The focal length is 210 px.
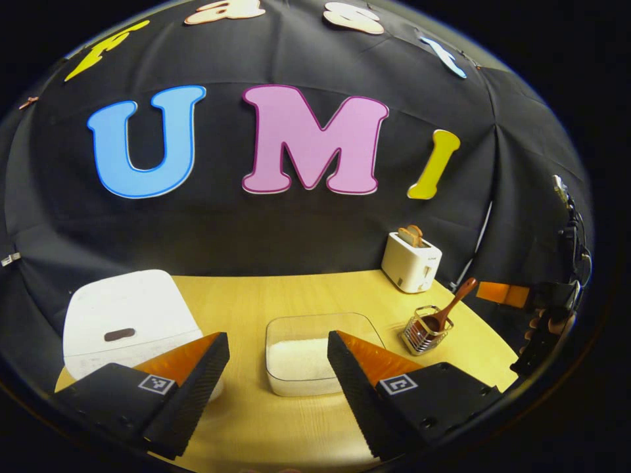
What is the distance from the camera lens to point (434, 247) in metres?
0.625

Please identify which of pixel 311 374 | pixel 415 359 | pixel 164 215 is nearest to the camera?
pixel 311 374

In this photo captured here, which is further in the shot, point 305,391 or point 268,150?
point 268,150

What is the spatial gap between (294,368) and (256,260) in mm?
383

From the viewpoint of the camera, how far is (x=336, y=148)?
465mm

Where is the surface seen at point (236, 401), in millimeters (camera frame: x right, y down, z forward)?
(-122, 338, 247)

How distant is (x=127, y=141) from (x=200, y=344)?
53.6cm

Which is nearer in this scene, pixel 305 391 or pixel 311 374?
pixel 305 391

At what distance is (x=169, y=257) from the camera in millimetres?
533

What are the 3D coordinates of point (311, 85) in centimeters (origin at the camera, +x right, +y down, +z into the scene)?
(1.1, -38.6, 36.1)

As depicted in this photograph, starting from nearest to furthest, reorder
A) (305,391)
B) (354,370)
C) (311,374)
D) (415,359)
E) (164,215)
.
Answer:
1. (354,370)
2. (305,391)
3. (311,374)
4. (415,359)
5. (164,215)

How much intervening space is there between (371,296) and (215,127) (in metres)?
0.683

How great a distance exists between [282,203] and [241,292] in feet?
1.071

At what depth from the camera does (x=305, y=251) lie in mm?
644

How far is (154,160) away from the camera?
0.355 meters

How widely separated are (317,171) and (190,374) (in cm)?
49.8

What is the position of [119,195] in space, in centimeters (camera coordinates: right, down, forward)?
(-49.4, -13.2, 35.9)

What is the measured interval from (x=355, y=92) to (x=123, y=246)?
0.820m

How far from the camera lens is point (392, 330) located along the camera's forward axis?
18.89 inches

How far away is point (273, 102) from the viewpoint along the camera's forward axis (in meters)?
0.366

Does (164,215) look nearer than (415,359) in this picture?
No

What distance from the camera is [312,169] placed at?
0.485 metres

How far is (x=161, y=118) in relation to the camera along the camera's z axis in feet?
1.004
